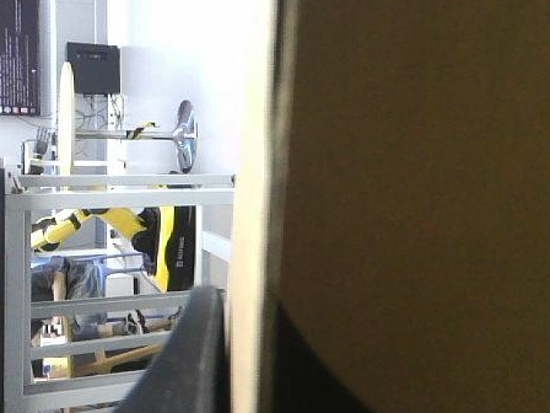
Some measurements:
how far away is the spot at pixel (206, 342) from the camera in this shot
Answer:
94 mm
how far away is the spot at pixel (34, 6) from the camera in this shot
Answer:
3732 mm
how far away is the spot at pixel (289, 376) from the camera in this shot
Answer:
85 mm
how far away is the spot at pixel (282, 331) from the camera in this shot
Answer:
96 mm
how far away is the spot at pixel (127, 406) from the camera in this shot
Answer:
77 mm
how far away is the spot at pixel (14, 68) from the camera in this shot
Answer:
3749 mm
